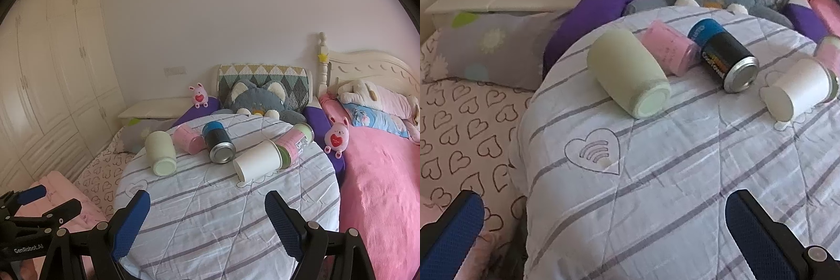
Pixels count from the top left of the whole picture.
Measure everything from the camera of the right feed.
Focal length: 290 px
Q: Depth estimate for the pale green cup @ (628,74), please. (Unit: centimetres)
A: That's 33.7 cm.
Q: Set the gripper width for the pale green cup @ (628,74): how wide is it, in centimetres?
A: Close to 7.2 cm.
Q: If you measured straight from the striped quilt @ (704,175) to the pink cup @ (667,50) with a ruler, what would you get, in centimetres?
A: roughly 17.8 cm
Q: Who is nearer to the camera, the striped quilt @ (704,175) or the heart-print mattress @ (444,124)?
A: The striped quilt is nearer the lens.
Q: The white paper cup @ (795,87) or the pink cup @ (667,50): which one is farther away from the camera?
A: the pink cup
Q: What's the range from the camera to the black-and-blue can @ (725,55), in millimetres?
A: Looks like 363 mm.
